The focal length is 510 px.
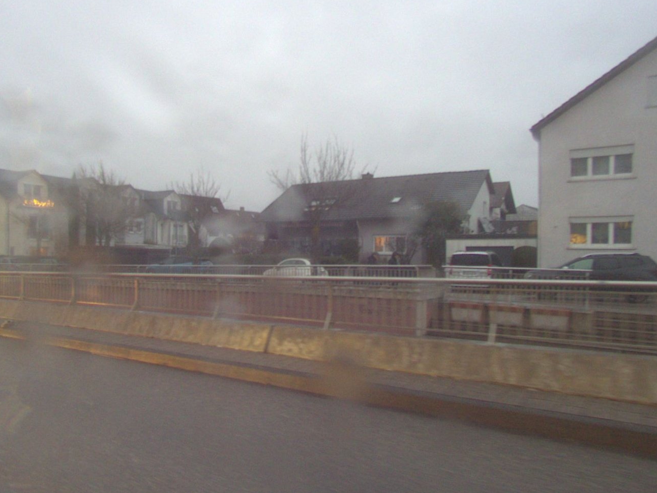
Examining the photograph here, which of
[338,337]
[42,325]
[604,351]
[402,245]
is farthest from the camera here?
[402,245]

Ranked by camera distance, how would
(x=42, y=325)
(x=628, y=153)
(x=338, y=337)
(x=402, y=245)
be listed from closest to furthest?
(x=42, y=325)
(x=338, y=337)
(x=628, y=153)
(x=402, y=245)

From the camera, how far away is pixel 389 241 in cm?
3560

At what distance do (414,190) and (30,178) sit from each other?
33174 millimetres

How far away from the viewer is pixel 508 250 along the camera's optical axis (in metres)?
28.6

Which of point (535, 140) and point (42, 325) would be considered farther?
point (535, 140)

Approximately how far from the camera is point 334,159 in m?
20.5

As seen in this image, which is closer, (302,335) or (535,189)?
(302,335)

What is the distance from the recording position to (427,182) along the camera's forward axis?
1594 inches

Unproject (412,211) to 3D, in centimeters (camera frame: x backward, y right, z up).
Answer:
(-3324, 519, 217)

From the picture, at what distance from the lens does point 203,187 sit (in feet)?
71.1

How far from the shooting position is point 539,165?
2372 cm

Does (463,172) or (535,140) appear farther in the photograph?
(463,172)

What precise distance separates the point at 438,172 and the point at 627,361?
100 ft

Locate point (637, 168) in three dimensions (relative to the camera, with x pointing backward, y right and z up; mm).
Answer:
(-21934, 12045, 2987)

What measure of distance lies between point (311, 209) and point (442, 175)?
79.8 ft

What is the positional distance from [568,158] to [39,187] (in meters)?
41.7

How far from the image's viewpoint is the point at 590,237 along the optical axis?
895 inches

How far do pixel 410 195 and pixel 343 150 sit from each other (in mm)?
19911

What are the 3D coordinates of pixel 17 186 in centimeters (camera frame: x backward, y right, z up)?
(-4124, -2719, 511)

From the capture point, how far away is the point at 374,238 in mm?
38445

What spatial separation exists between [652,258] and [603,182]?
3364 mm

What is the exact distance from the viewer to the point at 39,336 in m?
8.56
